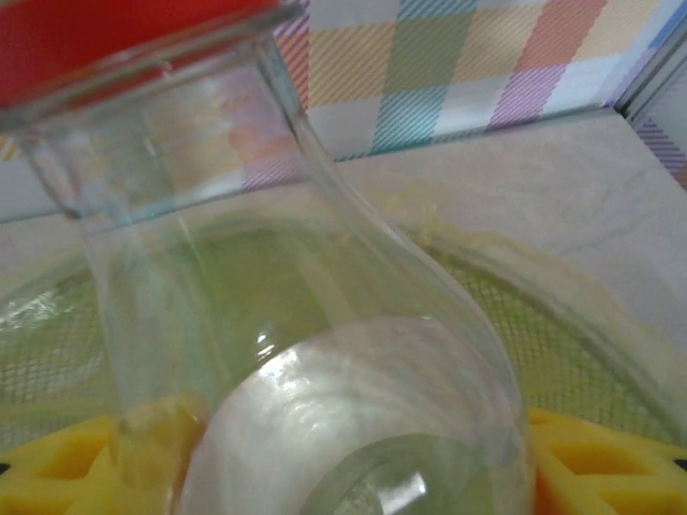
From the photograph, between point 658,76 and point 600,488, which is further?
point 658,76

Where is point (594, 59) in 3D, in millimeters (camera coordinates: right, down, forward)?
(336, -261, 546)

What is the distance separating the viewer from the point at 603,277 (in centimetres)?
47.4

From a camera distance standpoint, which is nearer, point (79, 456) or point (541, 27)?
point (79, 456)

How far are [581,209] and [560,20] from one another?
0.721 feet

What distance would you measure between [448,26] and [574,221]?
274 mm

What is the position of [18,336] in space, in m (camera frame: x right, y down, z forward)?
(-0.098, 0.024, 0.128)

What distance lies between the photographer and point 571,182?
54.0 centimetres

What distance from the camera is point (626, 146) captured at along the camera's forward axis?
582 millimetres

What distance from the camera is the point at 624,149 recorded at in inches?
22.76

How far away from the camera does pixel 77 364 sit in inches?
6.05

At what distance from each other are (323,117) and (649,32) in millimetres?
443

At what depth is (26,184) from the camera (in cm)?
42.1

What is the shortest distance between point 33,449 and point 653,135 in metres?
0.805

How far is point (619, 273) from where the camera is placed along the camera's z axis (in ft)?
1.570

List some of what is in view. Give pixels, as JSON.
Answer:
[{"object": "clear bottle", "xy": [322, 323]}]

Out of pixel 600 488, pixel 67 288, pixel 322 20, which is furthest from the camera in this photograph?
pixel 322 20

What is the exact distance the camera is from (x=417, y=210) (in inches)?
19.67
